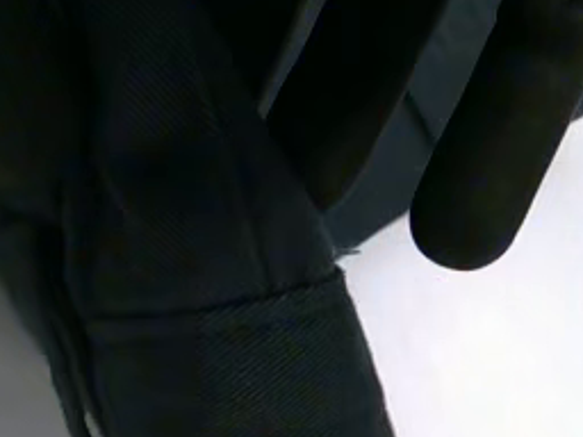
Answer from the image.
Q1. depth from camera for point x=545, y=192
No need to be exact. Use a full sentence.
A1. Seen from the camera, point x=545, y=192 lies at a depth of 16 in.

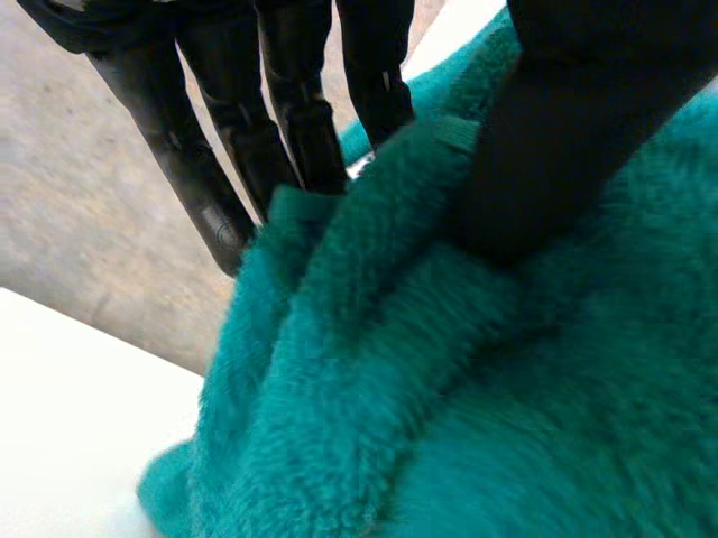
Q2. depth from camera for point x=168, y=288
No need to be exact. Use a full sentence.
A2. Seen from the camera, point x=168, y=288 lies at a depth of 18 in.

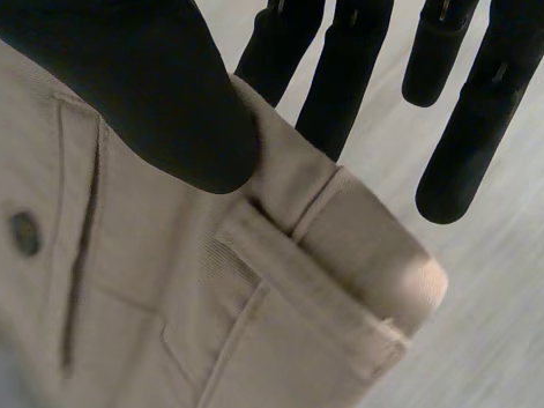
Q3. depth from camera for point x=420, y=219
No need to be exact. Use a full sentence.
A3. Seen from the camera, point x=420, y=219 lies at a depth of 21 in.

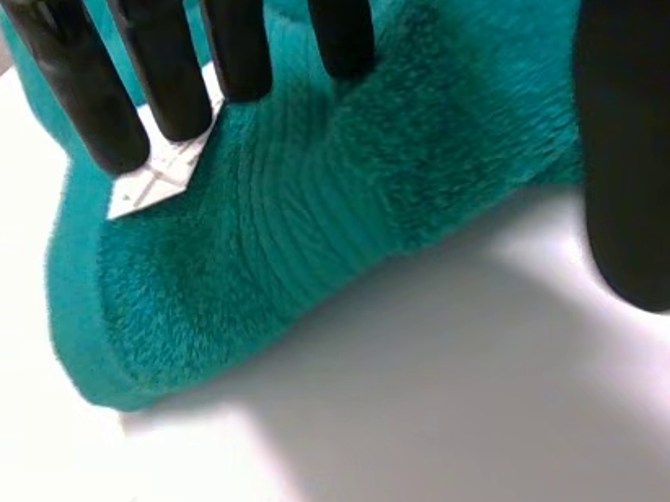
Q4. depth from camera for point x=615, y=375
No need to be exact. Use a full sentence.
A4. Seen from the camera, point x=615, y=375 lies at a depth of 6 in.

